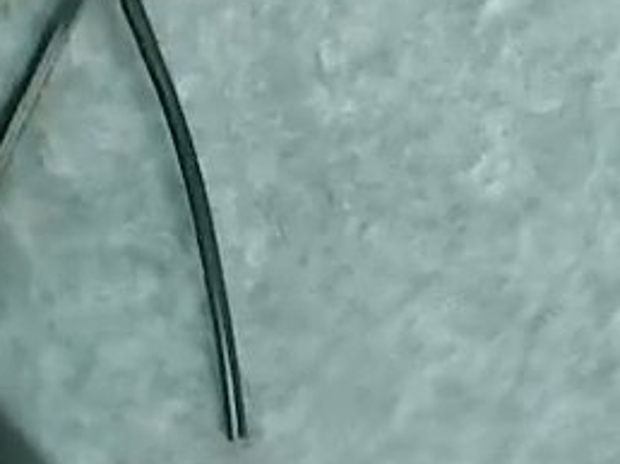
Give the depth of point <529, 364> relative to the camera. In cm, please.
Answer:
Roughly 22 cm.
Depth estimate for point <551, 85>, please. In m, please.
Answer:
Roughly 0.24 m.
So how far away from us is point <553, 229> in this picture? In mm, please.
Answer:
Roughly 229 mm.
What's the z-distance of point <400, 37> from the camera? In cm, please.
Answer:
Roughly 24 cm.
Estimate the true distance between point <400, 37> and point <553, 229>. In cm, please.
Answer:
Roughly 5 cm.
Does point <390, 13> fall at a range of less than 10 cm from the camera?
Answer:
No.
